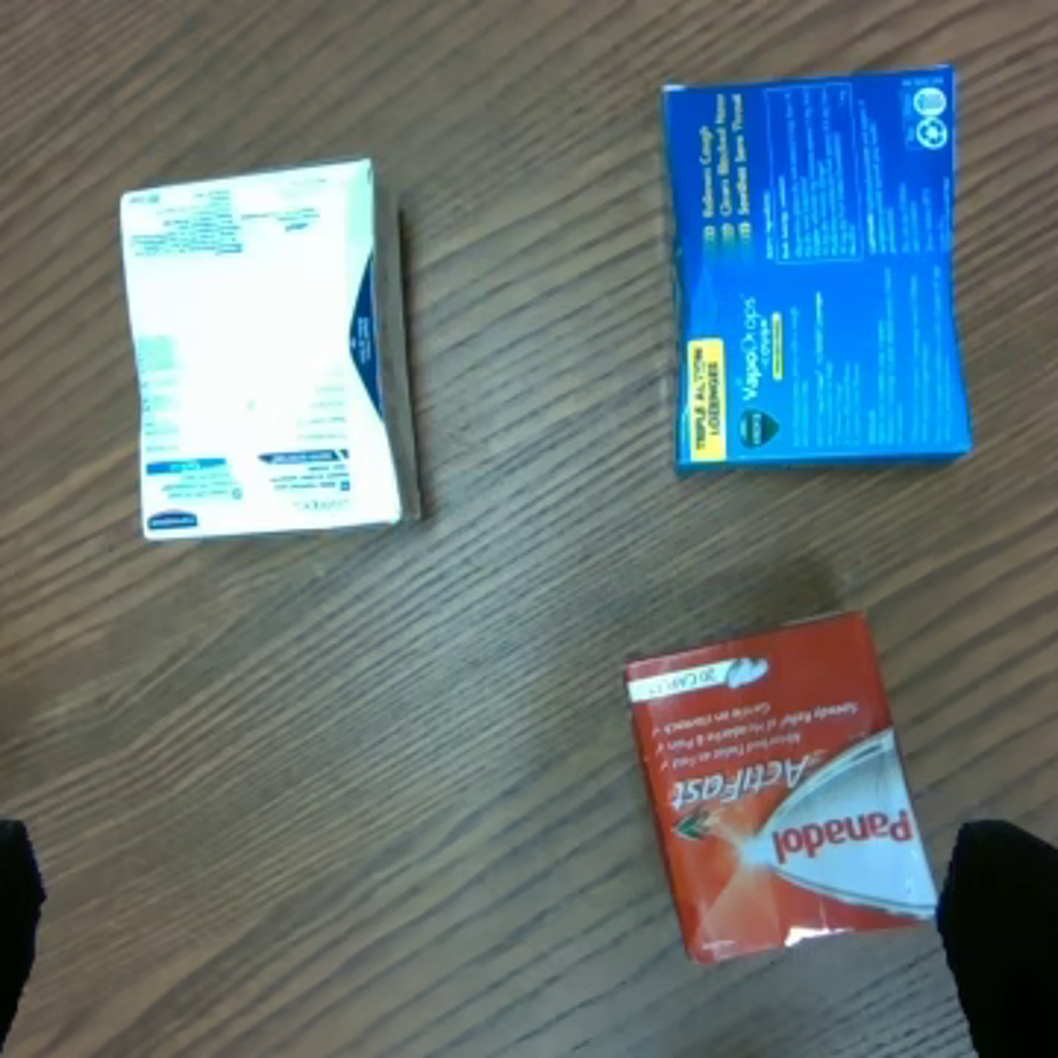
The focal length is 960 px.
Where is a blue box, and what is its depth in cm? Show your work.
Location: (809, 160)
Edges: (809, 80), (825, 461)
Size in the image = √((825 - 809)² + (461 - 80)²) = 381 px
True size ≈ 11.2 cm
Distance = focal length · true size / size in the image = 960 · 11.2 / 381 = 28.2 cm
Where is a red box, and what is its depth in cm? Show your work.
Location: (794, 856)
Edges: (744, 639), (814, 937)
Size in the image = √((814 - 744)² + (937 - 639)²) = 306 px
True size ≈ 8.5 cm
Distance = focal length · true size / size in the image = 960 · 8.5 / 306 = 26.7 cm
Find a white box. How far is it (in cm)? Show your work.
Location: (265, 248)
Edges: (254, 174), (282, 531)
Size in the image = √((282 - 254)² + (531 - 174)²) = 358 px
True size ≈ 10.8 cm
Distance = focal length · true size / size in the image = 960 · 10.8 / 358 = 29.0 cm
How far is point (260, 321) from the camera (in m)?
0.29
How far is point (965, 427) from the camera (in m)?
0.27
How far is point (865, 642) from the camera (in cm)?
26.8
